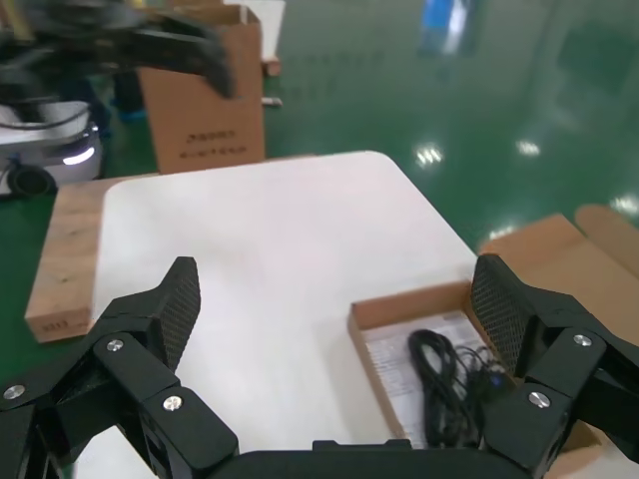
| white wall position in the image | no white wall in view |
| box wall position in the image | (405, 307) |
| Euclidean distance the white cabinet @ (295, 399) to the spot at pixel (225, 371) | not in this picture |
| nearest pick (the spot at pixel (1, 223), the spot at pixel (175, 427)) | the spot at pixel (175, 427) |
